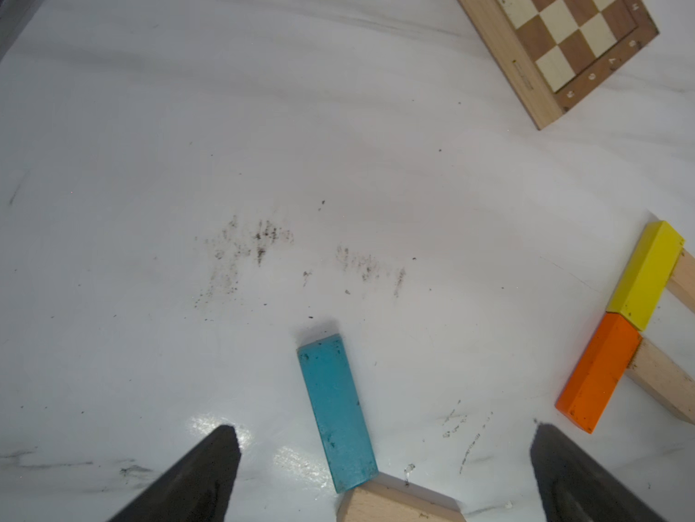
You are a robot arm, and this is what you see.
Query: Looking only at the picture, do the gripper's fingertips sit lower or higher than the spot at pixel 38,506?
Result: Higher
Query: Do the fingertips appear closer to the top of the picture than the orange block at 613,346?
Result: Nope
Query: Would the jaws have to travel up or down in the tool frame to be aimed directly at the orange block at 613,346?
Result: Down
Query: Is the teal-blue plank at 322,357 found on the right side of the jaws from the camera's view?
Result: Nope
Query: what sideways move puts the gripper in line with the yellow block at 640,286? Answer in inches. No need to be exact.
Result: Right: 8 inches
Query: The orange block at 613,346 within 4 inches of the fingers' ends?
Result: Nope
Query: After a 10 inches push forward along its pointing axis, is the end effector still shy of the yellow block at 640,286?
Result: Nope
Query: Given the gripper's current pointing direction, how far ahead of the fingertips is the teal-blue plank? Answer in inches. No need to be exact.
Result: 4 inches
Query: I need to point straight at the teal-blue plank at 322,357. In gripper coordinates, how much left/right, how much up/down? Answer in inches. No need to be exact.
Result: Left: 2 inches, then down: 2 inches
